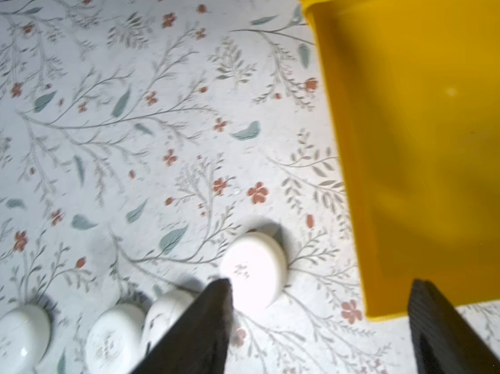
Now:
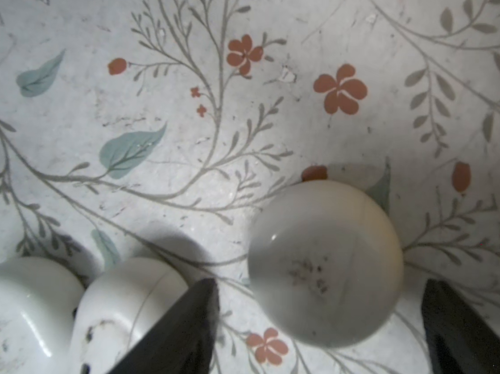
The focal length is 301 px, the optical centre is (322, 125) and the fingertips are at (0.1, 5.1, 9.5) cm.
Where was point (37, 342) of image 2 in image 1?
[126, 341]
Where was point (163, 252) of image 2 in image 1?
[185, 289]
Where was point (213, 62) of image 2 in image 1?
[207, 191]
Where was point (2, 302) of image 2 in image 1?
[112, 321]
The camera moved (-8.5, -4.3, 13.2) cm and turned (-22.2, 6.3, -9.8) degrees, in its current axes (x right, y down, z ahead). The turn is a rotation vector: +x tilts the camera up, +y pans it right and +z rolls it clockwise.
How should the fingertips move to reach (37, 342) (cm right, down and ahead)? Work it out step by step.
Match in image 1: (126, 341)
Lens distortion: small
Without the rotation = (126, 341) rotated by (22.2, -6.3, 9.8) degrees = (89, 173)
Parallax in y = 173 - 342 = -169 px
Pixels from centre = 173 - 125 = 48 px
Depth = (focal length * move down - pixels from centre * move ahead) / parallax = (301 * (-4.3) - 48 * 13.2) / (-169) = (-1294.3 - 633.6) / (-169) = -1927.9 / (-169) = 11.4 cm
Right of the camera ≈ -10.8 cm
Down from the camera ≈ 7.7 cm
Offset = (right, down, depth) - fingertips = (-10.8, 7.7, 11.4) - (0.1, 5.1, 9.5) = (-10.9, 2.6, 1.9) cm
Would the fingertips close on that exact spot? no
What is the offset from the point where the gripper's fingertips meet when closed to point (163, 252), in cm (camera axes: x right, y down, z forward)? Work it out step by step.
Match in image 1: (185, 289)
Lens distortion: small, but non-square pixels can throw off triangulation
Depth ≈ 11.9 cm
Right of the camera ≈ -6.3 cm
Down from the camera ≈ 4.7 cm
Offset = (right, down, depth) - fingertips = (-6.3, 4.7, 11.9) - (0.1, 5.1, 9.5) = (-6.4, -0.4, 2.4) cm
Would the fingertips close on that exact spot? no
